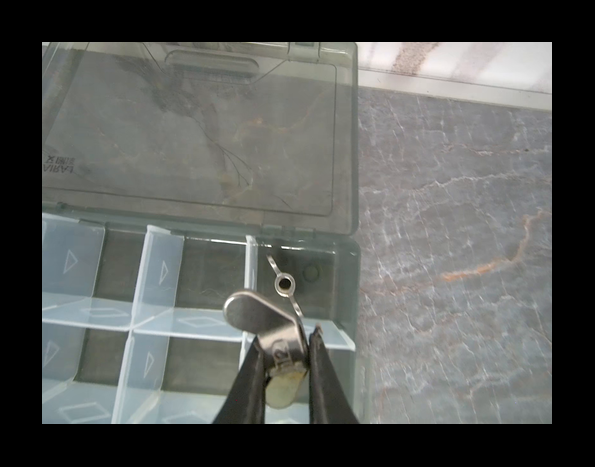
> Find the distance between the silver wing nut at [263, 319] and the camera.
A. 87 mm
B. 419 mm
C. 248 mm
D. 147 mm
A
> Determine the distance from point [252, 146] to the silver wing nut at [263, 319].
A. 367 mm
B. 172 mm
B
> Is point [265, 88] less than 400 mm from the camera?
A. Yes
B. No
A
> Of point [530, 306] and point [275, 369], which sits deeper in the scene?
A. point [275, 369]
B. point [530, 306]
B
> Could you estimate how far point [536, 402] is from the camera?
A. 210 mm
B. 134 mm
A
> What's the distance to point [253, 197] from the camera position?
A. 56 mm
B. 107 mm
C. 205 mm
C
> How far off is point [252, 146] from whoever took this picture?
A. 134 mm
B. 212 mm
B
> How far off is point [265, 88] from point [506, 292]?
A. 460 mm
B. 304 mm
B
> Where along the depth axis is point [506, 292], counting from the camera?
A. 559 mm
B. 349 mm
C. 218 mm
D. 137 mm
C
